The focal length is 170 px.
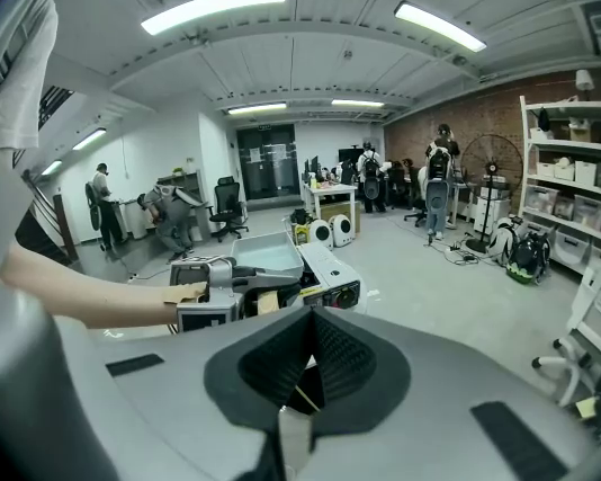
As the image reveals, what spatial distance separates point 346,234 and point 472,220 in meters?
2.498

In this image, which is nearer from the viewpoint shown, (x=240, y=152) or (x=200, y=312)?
(x=200, y=312)

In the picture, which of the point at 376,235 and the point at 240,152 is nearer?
the point at 376,235

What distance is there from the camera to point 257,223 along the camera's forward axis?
11.204 ft

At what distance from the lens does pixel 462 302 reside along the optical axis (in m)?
0.970

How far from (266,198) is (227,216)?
6.477 ft

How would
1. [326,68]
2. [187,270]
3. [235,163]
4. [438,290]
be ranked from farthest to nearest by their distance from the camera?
1. [235,163]
2. [326,68]
3. [438,290]
4. [187,270]

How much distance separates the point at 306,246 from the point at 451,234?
100.85 inches

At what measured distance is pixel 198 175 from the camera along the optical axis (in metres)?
2.482

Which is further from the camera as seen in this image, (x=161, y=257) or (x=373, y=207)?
(x=373, y=207)

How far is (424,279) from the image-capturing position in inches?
51.94

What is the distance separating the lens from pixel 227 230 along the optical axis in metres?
2.871

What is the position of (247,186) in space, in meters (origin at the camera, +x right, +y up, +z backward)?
(-1.468, 1.444, -4.393)

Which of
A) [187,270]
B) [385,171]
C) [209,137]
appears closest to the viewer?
[187,270]

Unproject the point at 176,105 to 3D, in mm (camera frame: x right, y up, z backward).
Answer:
(-2241, 2269, -2094)

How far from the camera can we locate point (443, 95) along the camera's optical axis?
1.844m

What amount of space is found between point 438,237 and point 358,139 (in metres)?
3.568

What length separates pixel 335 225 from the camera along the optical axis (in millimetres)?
2041

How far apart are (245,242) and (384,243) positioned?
1.991 meters

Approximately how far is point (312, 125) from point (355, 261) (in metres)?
3.967

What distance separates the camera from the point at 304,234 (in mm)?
627

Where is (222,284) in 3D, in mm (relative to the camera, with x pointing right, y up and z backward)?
(-98, -55, -204)

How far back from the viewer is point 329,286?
35.3 centimetres
